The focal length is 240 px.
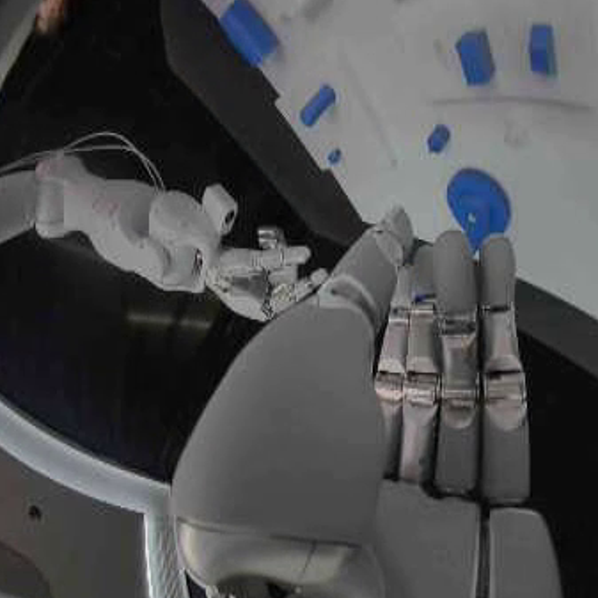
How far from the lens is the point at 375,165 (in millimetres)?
261

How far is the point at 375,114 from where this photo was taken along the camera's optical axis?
7.85 inches

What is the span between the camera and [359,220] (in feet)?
1.441

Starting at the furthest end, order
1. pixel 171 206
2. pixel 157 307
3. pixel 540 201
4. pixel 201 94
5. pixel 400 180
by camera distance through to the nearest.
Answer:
pixel 157 307 > pixel 201 94 > pixel 171 206 > pixel 400 180 > pixel 540 201

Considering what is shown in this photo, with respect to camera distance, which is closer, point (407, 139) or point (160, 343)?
point (407, 139)

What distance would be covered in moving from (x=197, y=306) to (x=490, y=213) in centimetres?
127.1

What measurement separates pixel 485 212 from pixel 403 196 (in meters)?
0.119

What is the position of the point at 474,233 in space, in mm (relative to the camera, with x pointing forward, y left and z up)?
(177, -154, 53)

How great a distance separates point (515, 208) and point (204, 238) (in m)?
0.343

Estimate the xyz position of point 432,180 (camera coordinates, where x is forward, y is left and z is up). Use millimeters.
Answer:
(204, -125, 98)

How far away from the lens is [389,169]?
246 mm

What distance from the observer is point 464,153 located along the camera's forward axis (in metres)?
0.151

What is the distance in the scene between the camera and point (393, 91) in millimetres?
164

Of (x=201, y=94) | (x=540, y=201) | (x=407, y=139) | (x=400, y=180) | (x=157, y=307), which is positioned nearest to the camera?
(x=540, y=201)

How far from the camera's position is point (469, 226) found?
0.176m

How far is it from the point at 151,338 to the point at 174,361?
169 mm

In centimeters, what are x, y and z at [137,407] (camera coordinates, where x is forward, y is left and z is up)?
(124.1, 99.0, -47.1)

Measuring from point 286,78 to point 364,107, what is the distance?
0.118 meters

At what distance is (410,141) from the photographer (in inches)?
7.50

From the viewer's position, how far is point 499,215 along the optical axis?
0.146 meters

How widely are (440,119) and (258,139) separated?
1.508 feet

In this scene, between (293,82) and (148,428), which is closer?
(293,82)
